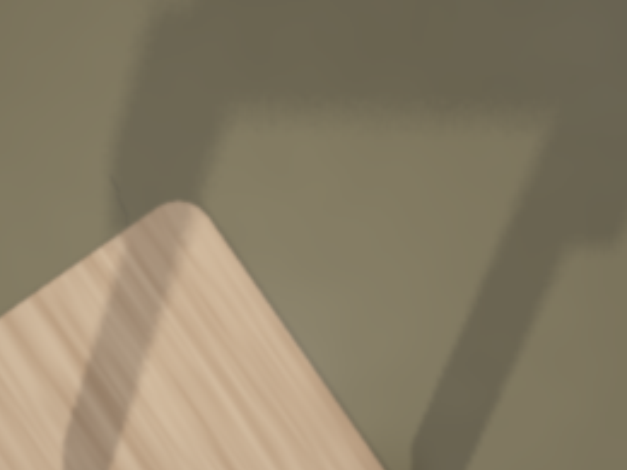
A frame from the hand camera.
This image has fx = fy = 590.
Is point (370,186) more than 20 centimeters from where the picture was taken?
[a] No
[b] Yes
a
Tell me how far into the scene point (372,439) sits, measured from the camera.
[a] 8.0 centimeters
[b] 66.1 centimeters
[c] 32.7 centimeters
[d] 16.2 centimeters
d
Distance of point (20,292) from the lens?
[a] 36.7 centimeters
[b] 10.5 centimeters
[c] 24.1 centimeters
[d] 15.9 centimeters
d
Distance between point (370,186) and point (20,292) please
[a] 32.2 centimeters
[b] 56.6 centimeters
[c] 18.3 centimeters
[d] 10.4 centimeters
d
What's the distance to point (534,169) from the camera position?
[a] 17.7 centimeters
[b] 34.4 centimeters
a
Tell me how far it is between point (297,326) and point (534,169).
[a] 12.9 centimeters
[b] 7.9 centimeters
b
